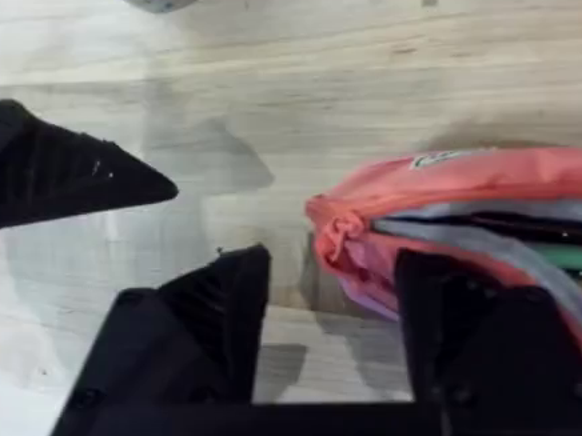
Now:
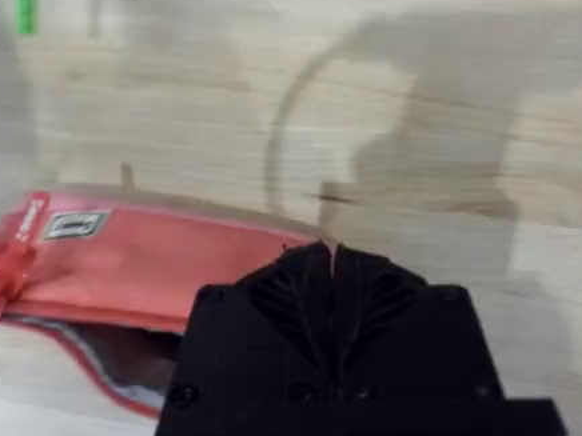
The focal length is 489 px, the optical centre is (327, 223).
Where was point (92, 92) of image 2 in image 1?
[428, 67]
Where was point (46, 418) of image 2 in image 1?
out of view
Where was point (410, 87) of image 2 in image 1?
out of view
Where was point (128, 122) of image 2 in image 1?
[473, 95]
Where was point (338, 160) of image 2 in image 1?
out of view
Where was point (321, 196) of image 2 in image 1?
out of view
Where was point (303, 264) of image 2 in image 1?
on the gripper
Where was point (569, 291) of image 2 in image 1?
out of view
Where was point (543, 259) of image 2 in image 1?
out of view
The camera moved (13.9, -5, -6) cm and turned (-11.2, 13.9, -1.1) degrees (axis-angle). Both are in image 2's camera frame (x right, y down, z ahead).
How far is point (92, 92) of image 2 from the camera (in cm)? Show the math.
Same point in image 1: (428, 67)
Lens distortion: small
Corrected for the turn = (428, 67) rotated by (11.2, -13.9, 1.1) degrees = (315, -41)
Parallax in x = 315 - 92 = 223 px
Pixels from centre = 315 - 327 = -12 px
Depth = (focal length × move right - pixels from centre × move ahead) / parallax = (489 × 13.9 - (-12) × (-6)) / 223 = (6797.1 - 72) / 223 = 6725.1 / 223 = 30.2 cm
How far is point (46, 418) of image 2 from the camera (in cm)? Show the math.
Same point in image 1: out of view, so can't triangulate
Depth ≈ 36.0 cm
